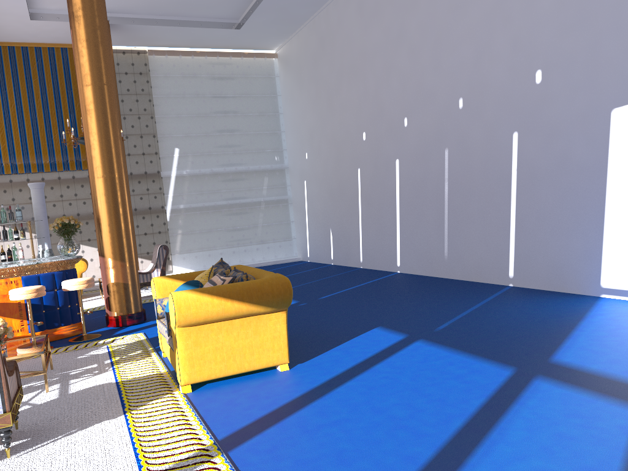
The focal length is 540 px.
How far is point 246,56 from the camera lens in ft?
47.9

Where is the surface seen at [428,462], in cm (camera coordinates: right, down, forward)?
(54, 115, 284)

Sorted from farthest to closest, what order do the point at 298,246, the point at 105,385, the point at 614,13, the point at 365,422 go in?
the point at 298,246
the point at 614,13
the point at 105,385
the point at 365,422

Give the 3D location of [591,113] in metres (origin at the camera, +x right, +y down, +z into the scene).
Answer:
(3.07, -1.48, 6.29)

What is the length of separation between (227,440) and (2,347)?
271 centimetres

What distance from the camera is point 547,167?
22.8 ft

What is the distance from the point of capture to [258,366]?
4.64m

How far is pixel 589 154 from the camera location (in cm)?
638

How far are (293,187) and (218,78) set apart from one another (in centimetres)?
348

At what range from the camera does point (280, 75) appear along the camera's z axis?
14949 millimetres

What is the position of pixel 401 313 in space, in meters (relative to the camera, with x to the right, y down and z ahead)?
(0.93, 0.88, 6.70)

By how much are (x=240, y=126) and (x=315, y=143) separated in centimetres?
247

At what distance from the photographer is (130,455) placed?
3281mm

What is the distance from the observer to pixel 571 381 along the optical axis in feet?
12.4

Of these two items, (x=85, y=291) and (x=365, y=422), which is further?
(x=85, y=291)

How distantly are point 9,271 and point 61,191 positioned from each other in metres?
6.79

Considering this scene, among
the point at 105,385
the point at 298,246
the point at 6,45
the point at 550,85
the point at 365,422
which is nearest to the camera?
the point at 365,422

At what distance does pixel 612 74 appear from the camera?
236 inches

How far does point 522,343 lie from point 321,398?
6.63 ft

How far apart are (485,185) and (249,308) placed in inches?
192

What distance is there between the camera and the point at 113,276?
7.59 metres

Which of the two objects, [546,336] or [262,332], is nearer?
[262,332]

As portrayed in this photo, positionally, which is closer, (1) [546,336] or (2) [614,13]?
(1) [546,336]
